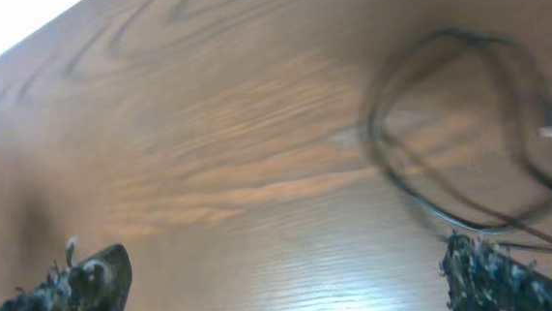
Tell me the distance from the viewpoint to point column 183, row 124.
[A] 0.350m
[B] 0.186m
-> A
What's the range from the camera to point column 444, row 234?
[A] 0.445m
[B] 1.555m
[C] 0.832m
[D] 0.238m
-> D
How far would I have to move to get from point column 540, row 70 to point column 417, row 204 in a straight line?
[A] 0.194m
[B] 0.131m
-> B
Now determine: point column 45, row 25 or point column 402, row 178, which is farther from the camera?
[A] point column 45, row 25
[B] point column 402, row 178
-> A
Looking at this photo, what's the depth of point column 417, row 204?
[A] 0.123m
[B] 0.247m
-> B
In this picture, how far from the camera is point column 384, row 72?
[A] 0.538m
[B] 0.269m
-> B
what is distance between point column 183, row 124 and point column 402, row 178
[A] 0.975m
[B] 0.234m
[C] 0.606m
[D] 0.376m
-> B
